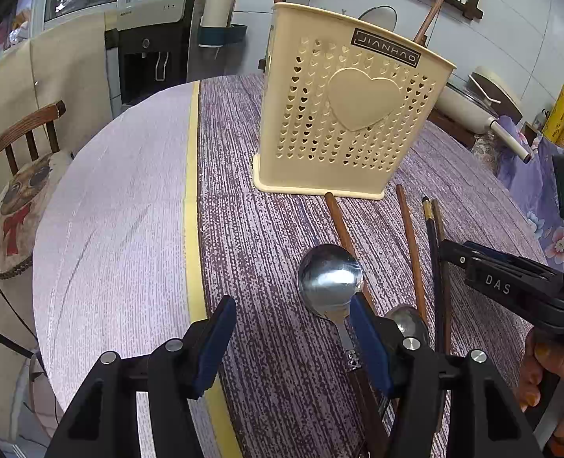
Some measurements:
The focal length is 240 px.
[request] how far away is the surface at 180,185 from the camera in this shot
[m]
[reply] Roughly 0.199m.
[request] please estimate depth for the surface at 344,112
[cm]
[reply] Depth: 15.4cm.
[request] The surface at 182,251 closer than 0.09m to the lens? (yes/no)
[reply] No
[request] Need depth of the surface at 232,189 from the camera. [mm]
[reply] Depth: 205mm.
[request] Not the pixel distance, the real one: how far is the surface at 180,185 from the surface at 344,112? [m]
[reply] Around 0.149m, point to point.
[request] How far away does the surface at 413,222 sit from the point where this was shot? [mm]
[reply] The depth is 218mm.
